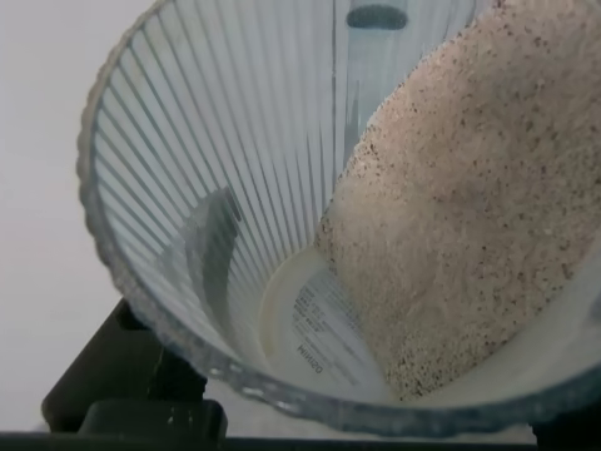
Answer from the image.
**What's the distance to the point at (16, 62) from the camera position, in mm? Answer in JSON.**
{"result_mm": 308}

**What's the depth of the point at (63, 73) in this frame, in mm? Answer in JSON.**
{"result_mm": 310}

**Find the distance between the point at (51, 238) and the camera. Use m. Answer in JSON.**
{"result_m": 0.417}

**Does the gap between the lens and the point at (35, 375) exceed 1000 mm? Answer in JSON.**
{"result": false}

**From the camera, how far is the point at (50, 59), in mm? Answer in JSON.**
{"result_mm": 306}

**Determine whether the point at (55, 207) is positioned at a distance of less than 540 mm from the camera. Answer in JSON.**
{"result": true}

